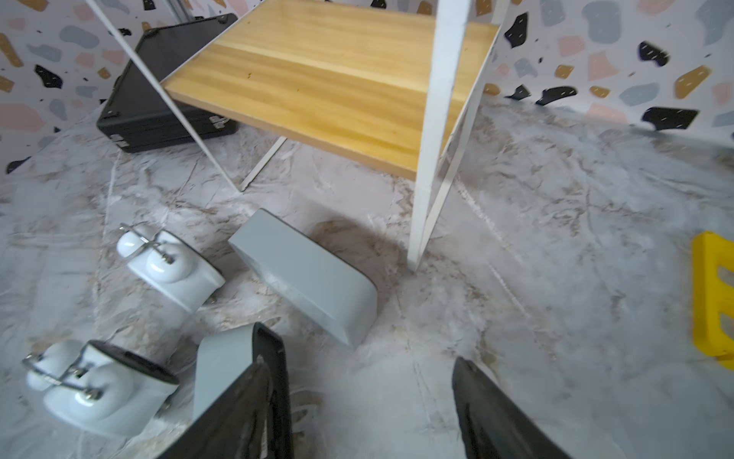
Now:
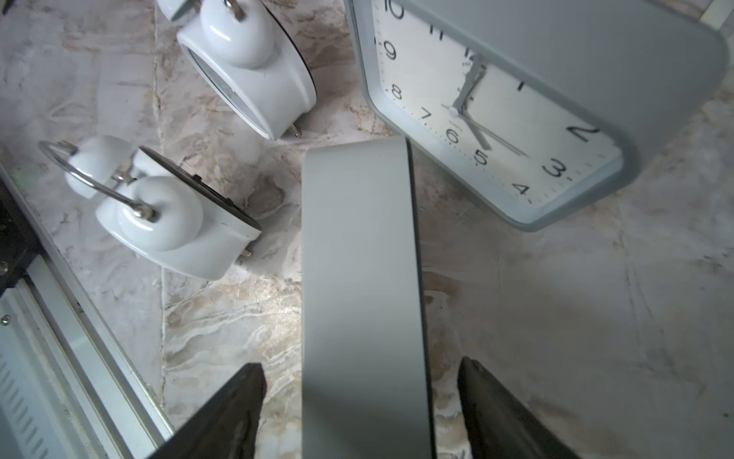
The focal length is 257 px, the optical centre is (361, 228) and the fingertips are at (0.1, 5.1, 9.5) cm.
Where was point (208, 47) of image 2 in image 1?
[149, 275]
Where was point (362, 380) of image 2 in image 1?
out of view
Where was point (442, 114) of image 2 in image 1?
[296, 291]
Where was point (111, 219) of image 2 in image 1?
[60, 404]
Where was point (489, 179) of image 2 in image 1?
[329, 322]
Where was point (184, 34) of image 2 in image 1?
[130, 264]
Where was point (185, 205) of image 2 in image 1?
[121, 382]
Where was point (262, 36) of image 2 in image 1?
[185, 265]
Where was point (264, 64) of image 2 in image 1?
[186, 276]
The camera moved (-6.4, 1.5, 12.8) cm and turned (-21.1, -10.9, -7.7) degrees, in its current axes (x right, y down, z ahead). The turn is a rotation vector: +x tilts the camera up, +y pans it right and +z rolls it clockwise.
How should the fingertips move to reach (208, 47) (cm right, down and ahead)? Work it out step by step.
Match in image 1: (149, 275)
Lens distortion: small, but non-square pixels can throw off triangulation
Depth by eye ≈ 14.2 cm
Right of the camera ≈ -8.5 cm
Down from the camera ≈ -9.3 cm
From the fingertips = (right, down, depth) - fingertips = (-8.5, -9.3, 14.2) - (0.1, 5.1, 9.5) = (-8.6, -14.4, 4.7) cm
Would the fingertips close on that exact spot? no
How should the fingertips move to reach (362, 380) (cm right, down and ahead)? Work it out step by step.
Match in image 1: out of view, so can't triangulate
Depth by eye ≈ 7.7 cm
Right of the camera ≈ 0.0 cm
Down from the camera ≈ 4.3 cm
From the fingertips = (right, down, depth) - fingertips = (0.0, 4.3, 7.7) - (0.1, 5.1, 9.5) = (-0.1, -0.8, -1.8) cm
Would the fingertips close on that exact spot? maybe
